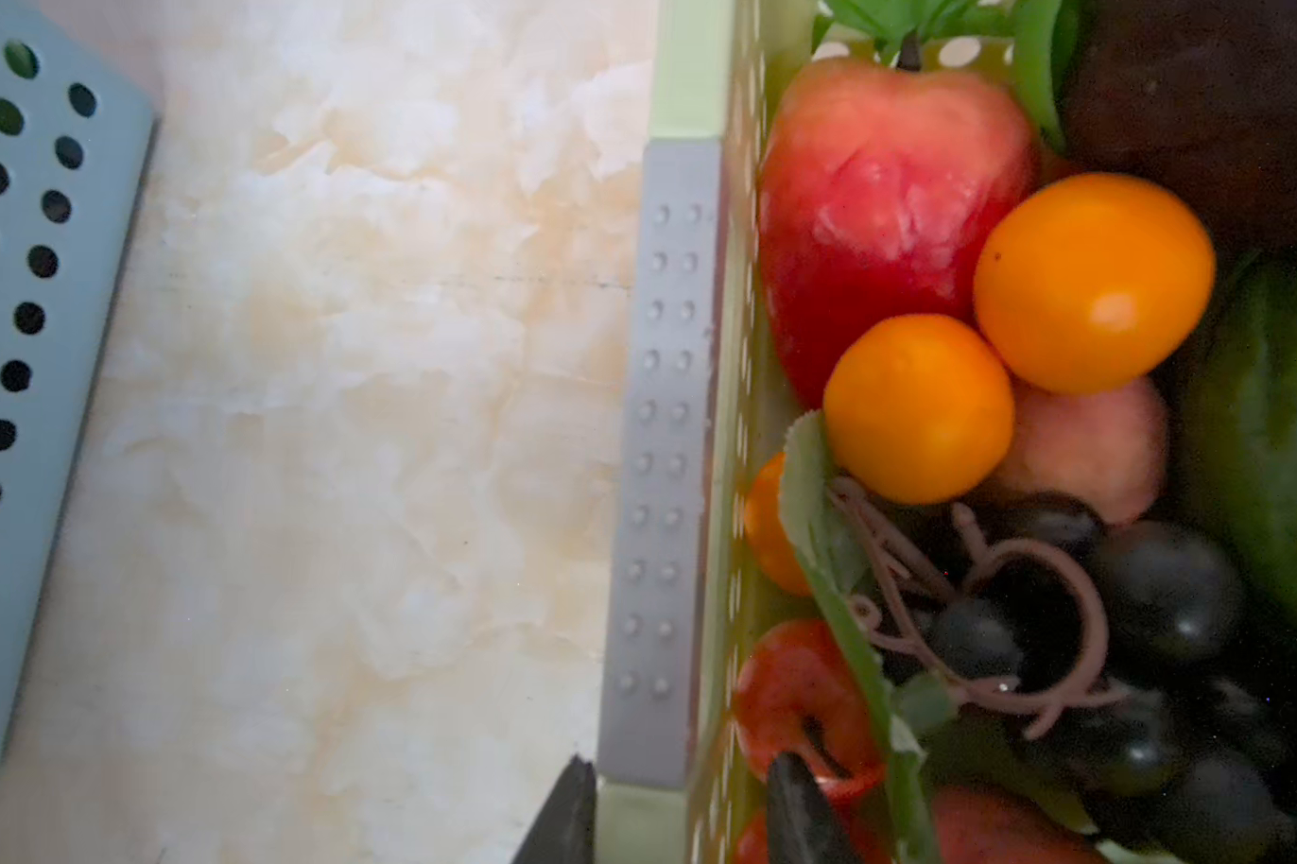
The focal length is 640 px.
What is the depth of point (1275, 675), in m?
0.094
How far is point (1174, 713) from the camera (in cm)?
8.8
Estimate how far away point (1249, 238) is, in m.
0.099
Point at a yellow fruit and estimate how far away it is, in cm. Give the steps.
Location: (917, 390)
Edges: (853, 344), (985, 476)
Apparent span = √((985 − 853)² + (476 − 344)²) = 187 px
Actual span ≈ 3.1 cm
Depth = focal length × actual span ÷ apparent span = 640 × 3.1 ÷ 187 = 10.6 cm
